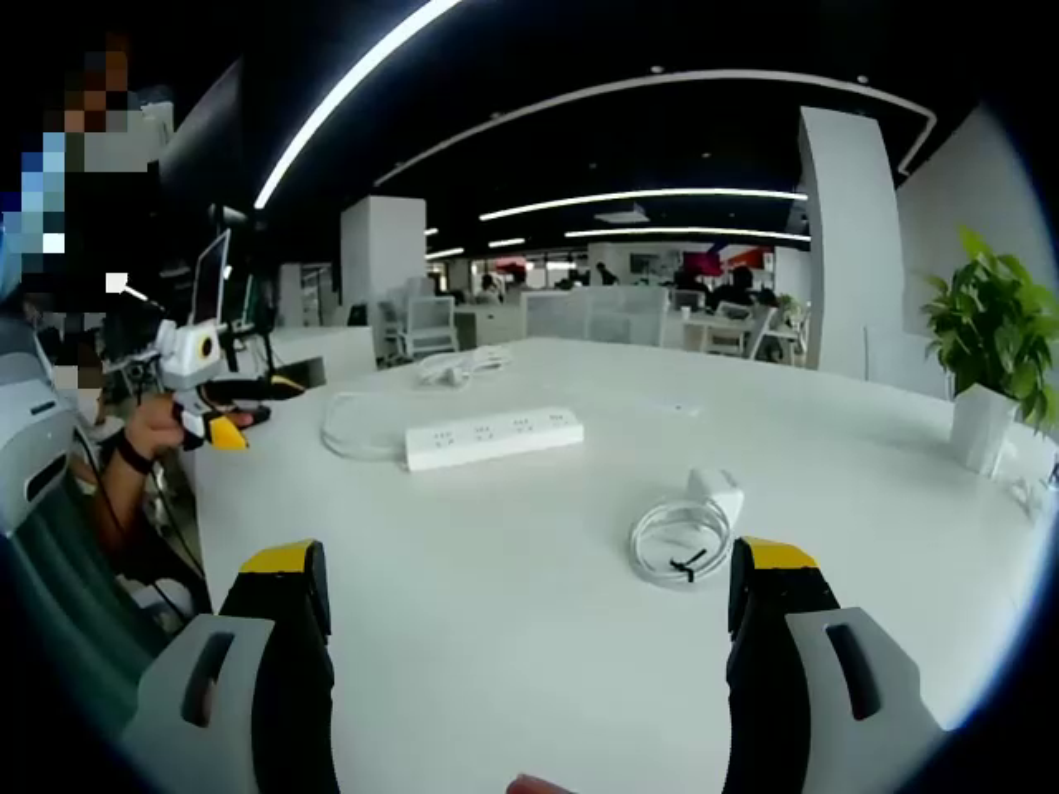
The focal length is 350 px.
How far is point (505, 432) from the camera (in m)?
0.384
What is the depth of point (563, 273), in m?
4.862
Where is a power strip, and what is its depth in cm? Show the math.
Location: (493, 440)
Endpoints: (404, 451), (581, 422)
Size in the image = √((581 - 404)² + (451 - 422)²) = 179 px
Actual size ≈ 20.2 cm
Depth = focal length × actual size / size in the image = 350 × 20.2 / 179 = 39.5 cm
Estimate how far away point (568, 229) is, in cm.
477.8
